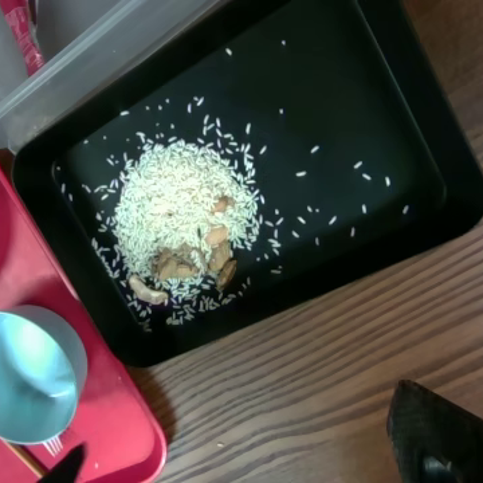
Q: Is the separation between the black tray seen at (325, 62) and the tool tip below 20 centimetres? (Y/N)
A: N.
